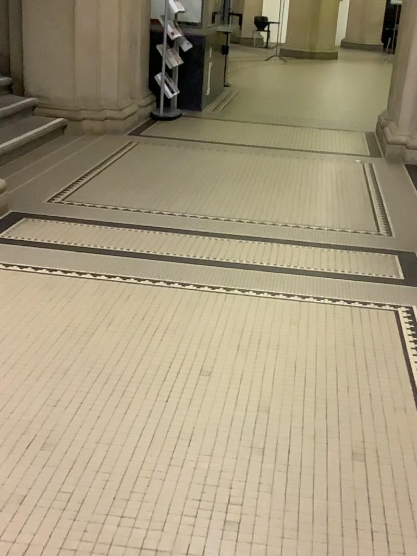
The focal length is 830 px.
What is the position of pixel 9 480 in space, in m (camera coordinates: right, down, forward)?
(-0.62, 0.63, 2.56)

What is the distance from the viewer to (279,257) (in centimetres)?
486

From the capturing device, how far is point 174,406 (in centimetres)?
310

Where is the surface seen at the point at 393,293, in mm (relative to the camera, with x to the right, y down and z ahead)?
(994, 80, 4431)

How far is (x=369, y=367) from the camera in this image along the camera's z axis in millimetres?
3503

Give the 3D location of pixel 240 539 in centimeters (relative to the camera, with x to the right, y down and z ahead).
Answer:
(9, 75, 235)

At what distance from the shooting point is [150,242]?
196 inches

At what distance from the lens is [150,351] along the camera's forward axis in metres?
3.54

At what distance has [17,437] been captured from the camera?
2.81 meters

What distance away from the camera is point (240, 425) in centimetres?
299

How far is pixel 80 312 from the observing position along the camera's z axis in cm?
390

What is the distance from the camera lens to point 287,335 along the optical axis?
3.78m
